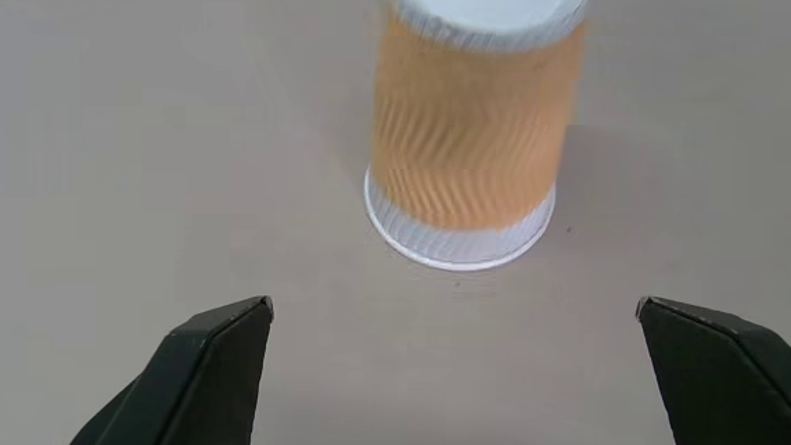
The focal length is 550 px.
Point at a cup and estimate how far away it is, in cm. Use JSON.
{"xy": [480, 65], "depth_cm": 14.1}
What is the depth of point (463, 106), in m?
0.150
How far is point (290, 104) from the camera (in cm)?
23.3
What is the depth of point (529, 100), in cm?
15.0
